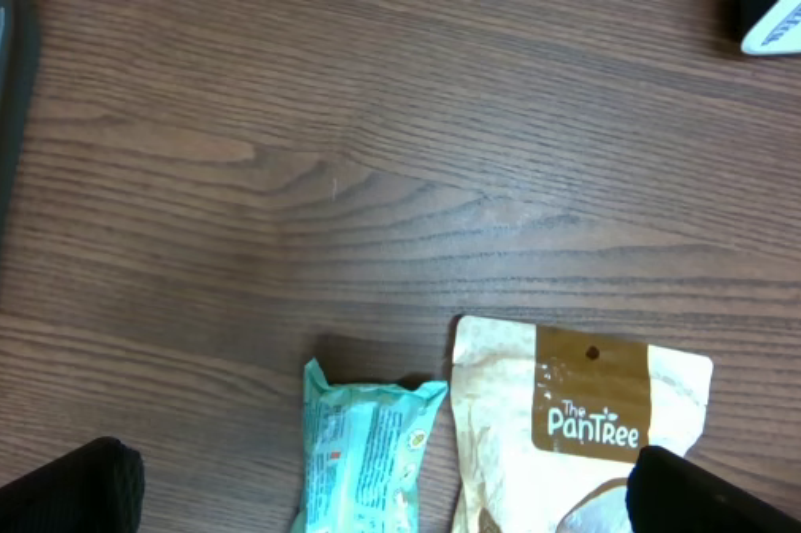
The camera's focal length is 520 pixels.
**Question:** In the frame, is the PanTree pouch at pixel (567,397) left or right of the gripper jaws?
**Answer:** right

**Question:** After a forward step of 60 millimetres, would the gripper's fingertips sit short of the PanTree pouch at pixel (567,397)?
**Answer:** yes

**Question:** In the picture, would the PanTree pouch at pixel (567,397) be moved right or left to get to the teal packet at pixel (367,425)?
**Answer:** left

